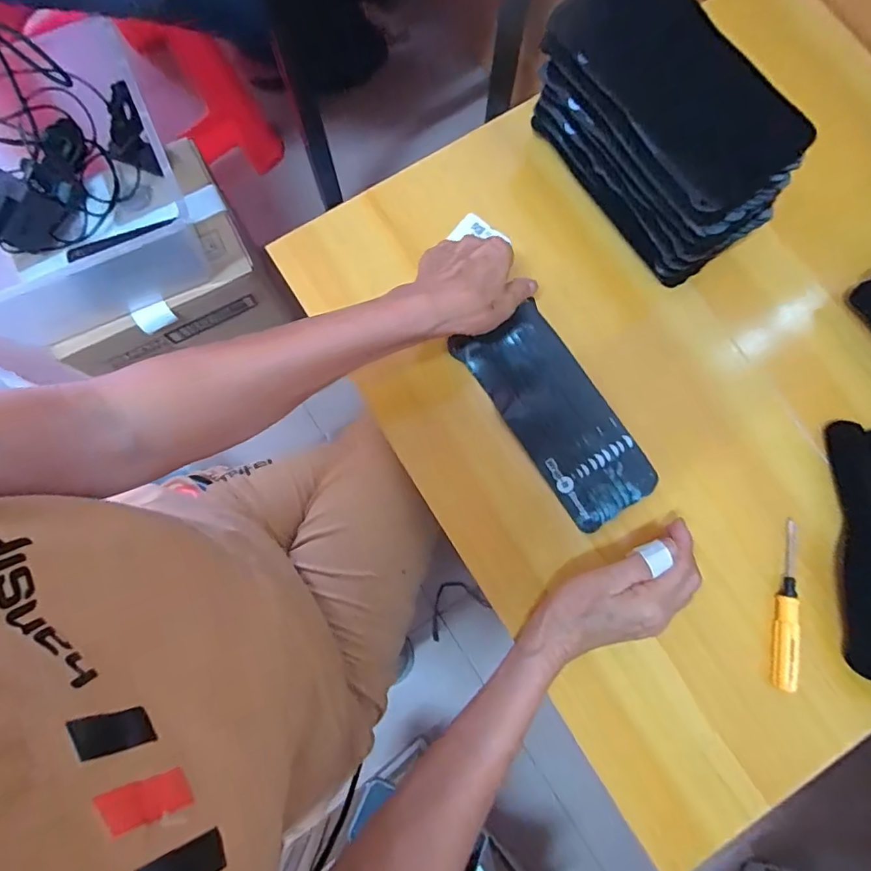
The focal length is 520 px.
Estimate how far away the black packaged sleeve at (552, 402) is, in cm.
43.3
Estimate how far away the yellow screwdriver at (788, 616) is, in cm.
40.2
